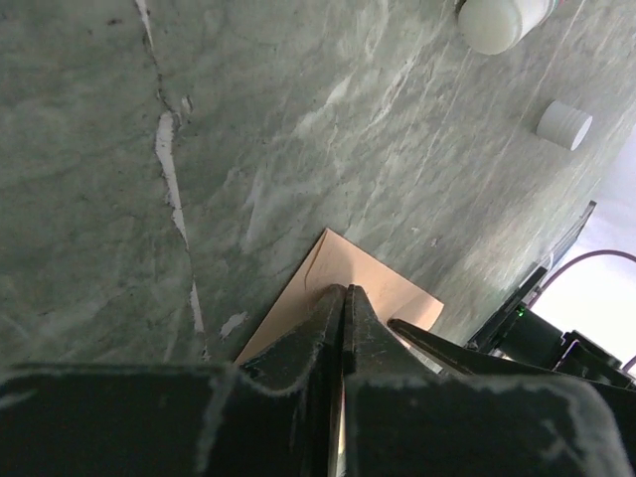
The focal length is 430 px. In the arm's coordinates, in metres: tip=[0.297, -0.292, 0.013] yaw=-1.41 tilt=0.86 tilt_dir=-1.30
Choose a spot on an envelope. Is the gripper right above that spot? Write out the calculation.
Envelope: pixel (339, 263)
Where the gripper would land: (338, 285)
Gap right in the image ≈ 0.001 m
Gap up in the image ≈ 0.012 m
Image right, in the arm's axes = (cos(yaw), sin(yaw)) = (cos(-1.41), sin(-1.41)) = (0.160, -0.987)
Image up, in the arm's axes = (-sin(yaw), cos(yaw)) = (0.987, 0.160)
Move = gap right × image right + gap up × image up = 0.001 × (0.160, -0.987) + 0.012 × (0.987, 0.160) = (0.012, 0.001) m
New position = tip + move = (0.297, -0.292) + (0.012, 0.001) = (0.309, -0.291) m
Distance to move = √(0.012² + 0.001²) = 0.012 m
Lined up (within 0.02 m)? 0.012 < 0.02, so yes
